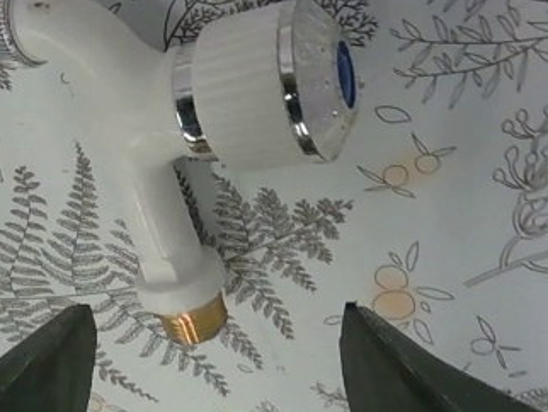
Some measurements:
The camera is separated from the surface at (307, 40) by 5.6 inches.
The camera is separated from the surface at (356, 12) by 6.7 inches.
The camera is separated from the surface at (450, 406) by 3.6 inches.
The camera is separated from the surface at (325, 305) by 8.3 inches.
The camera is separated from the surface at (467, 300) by 7.9 inches.
